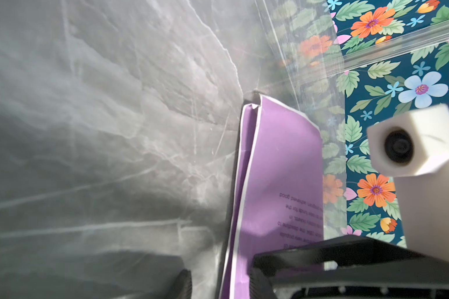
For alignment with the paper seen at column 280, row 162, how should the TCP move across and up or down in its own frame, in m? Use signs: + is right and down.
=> [+0.044, -0.024]
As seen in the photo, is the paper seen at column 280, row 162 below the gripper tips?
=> no
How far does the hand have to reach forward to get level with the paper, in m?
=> 0.074
